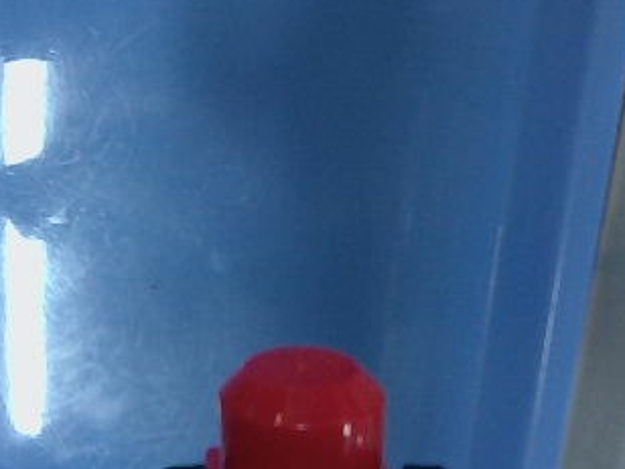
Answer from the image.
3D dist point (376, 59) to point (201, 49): 65 mm.
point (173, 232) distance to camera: 353 mm.
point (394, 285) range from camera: 372 mm.
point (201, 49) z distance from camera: 337 mm.
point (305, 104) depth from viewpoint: 348 mm.
